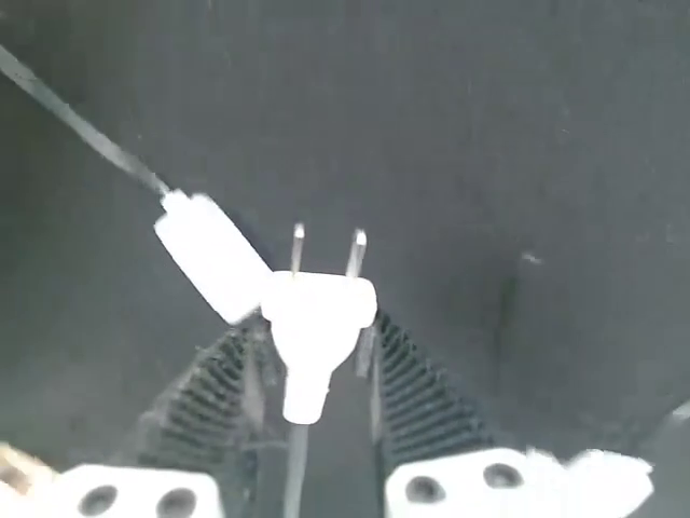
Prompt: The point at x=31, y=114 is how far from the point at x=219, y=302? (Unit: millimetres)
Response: 116 millimetres

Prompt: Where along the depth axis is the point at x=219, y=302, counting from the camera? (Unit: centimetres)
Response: 24.3 centimetres

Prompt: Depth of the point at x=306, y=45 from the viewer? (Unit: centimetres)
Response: 23.2 centimetres

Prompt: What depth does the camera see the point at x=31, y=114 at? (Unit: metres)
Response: 0.212 metres

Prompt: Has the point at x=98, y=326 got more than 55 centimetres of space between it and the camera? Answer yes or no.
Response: no

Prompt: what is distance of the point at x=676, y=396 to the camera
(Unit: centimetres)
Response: 32.9 centimetres

